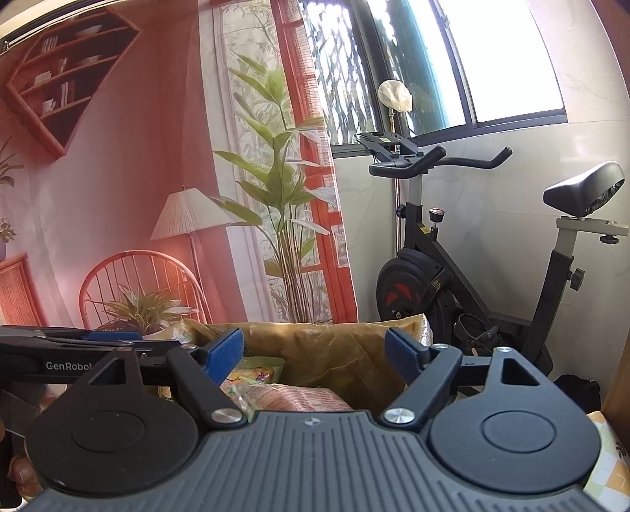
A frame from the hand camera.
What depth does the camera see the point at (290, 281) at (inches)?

36.6

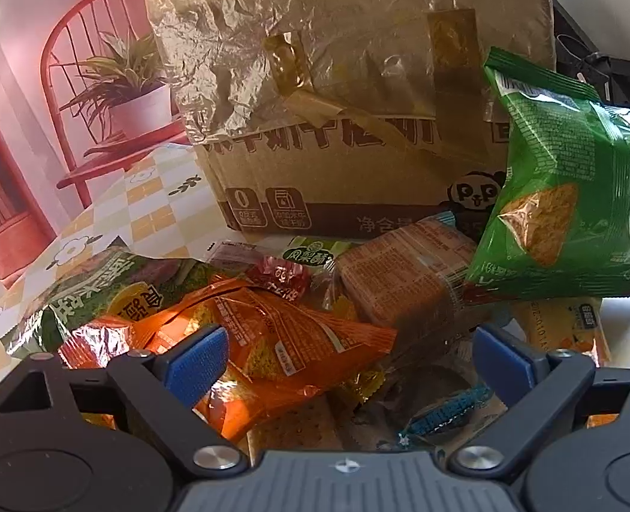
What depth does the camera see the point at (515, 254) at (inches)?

8.1

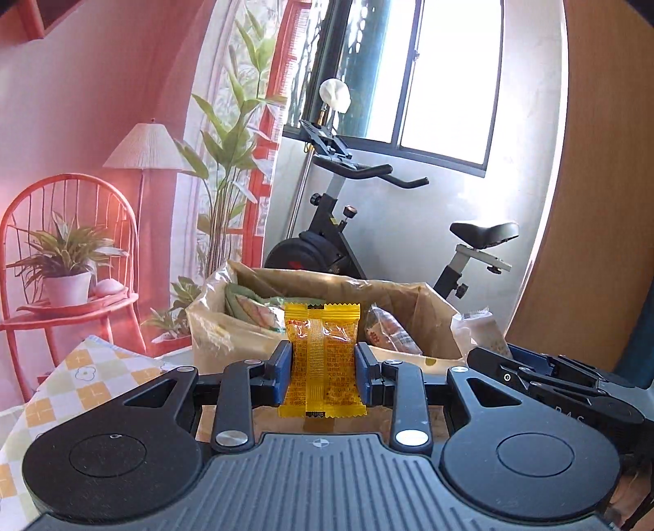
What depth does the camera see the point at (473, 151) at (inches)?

46.9

